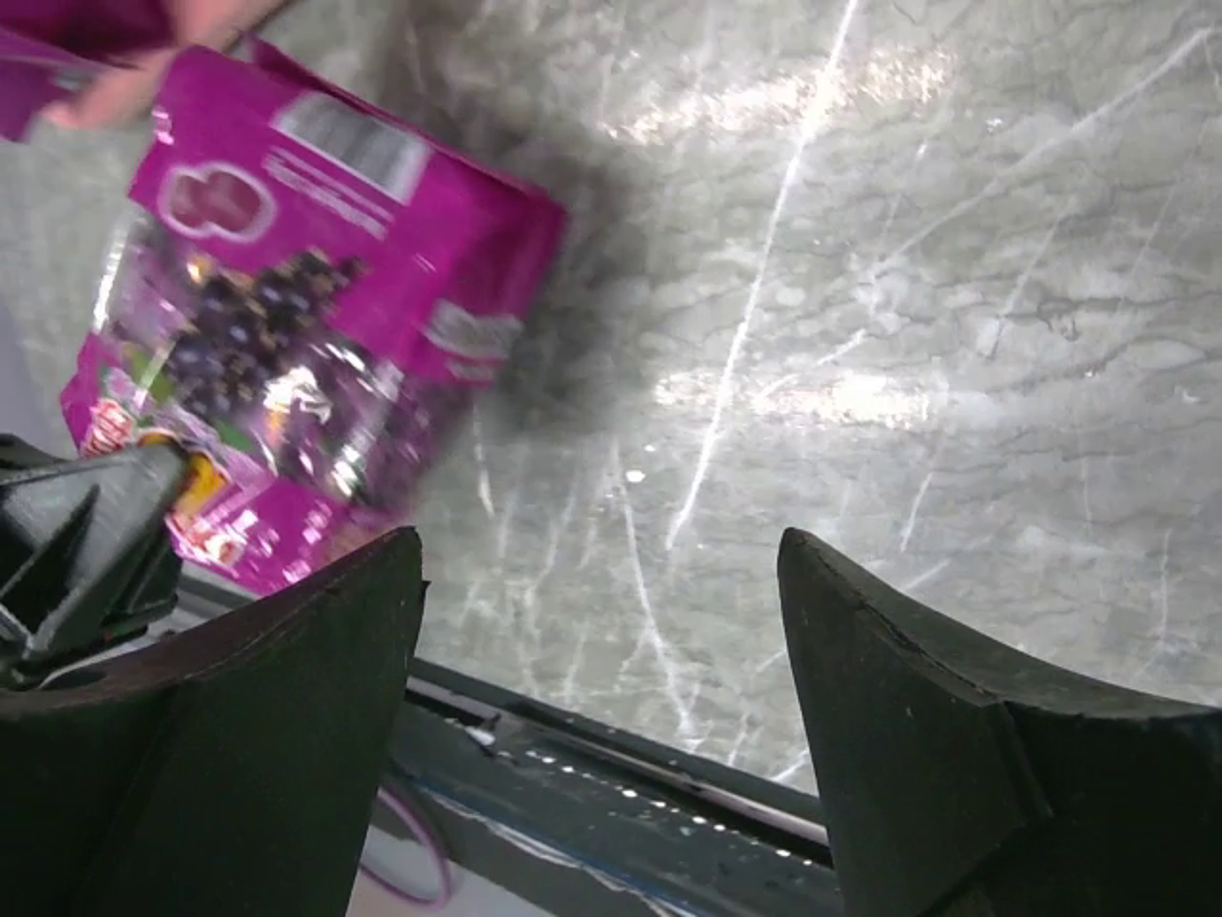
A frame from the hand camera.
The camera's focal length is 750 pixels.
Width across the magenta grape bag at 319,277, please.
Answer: about 12.6 centimeters
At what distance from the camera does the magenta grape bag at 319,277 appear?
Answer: about 22.8 centimeters
